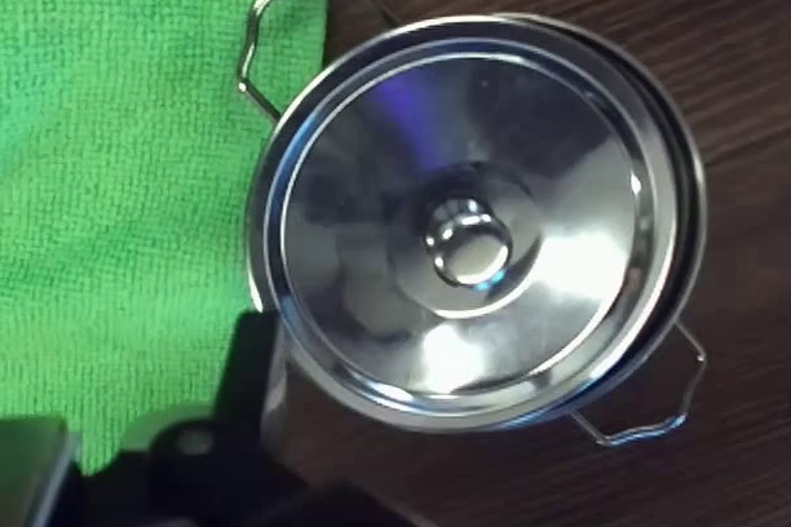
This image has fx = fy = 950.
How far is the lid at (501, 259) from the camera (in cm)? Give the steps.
Real size ≈ 8.5 cm
Edge pixels: (352, 52), (591, 384)
Size in pixels = √((591 − 352)² + (384 − 52)²) = 409 px
Depth = focal length × real size ÷ size in pixels = 950 × 8.5 ÷ 409 = 19.7 cm
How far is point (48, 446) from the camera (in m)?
0.112
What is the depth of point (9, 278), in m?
0.240
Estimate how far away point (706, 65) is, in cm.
23.7
